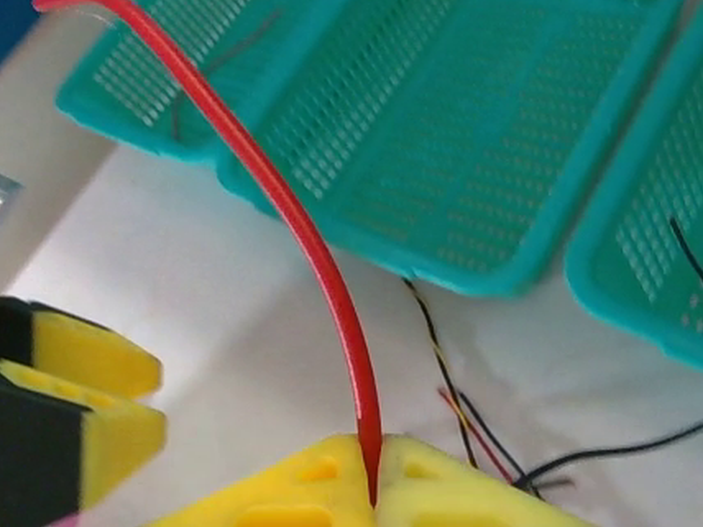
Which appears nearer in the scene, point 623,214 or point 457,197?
point 623,214

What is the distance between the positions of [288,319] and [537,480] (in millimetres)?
229

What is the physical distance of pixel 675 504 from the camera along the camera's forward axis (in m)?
0.357

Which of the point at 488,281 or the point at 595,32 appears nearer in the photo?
the point at 488,281

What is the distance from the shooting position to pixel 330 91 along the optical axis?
53.5 cm

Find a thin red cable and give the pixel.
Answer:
(286, 209)

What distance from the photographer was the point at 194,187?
65.3 centimetres

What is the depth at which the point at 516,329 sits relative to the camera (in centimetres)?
44.2

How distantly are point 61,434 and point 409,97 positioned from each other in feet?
1.440

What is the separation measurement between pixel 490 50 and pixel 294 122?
0.191 metres

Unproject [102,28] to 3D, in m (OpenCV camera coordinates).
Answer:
(-0.286, -0.271, 0.737)

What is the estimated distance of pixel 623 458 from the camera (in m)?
0.378

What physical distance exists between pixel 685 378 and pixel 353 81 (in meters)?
0.342

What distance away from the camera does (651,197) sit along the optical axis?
0.366 metres

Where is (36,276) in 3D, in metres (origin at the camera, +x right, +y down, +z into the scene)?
(-0.334, 0.014, 0.691)

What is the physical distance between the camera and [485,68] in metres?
0.557

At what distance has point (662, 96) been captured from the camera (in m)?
0.356

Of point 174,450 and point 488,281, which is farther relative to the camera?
point 174,450
